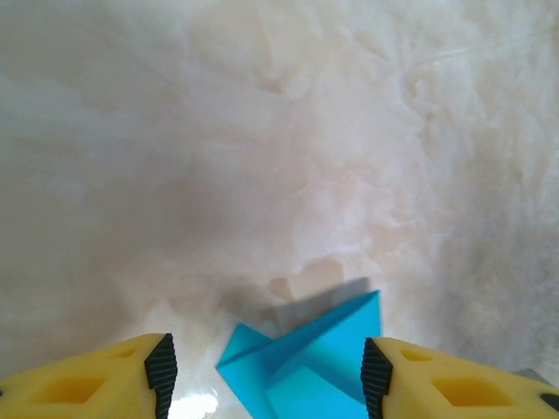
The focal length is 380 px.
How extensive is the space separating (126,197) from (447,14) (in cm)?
19.1

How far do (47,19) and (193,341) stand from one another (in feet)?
0.30

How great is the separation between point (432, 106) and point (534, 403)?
16.2 cm

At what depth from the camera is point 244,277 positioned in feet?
0.41

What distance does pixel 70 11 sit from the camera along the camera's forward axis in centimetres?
8.8

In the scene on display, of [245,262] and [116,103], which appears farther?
[245,262]

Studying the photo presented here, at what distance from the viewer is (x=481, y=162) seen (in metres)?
0.24

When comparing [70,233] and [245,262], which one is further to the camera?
[245,262]

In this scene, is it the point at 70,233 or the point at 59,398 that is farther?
the point at 70,233

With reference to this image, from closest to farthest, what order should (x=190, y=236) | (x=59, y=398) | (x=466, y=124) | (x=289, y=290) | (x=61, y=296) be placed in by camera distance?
1. (x=59, y=398)
2. (x=61, y=296)
3. (x=190, y=236)
4. (x=289, y=290)
5. (x=466, y=124)

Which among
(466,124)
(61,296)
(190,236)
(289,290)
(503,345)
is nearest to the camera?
(61,296)

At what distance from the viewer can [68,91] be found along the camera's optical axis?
0.09 m

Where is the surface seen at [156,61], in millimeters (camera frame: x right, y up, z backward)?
(-34, 40, -102)

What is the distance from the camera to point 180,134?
0.353ft

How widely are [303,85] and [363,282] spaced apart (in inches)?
3.42

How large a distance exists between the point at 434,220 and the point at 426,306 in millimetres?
46

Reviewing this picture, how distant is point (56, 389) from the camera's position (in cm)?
6.7

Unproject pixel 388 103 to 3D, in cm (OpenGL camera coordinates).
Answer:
(4.9, 4.7, -17.1)

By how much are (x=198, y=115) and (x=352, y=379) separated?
0.11 metres

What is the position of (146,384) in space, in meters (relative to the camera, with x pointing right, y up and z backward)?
(-0.027, -0.035, -0.074)

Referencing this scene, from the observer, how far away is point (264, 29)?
12.5 centimetres

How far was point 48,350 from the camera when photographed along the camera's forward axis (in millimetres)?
88

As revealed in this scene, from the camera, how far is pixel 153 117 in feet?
0.34
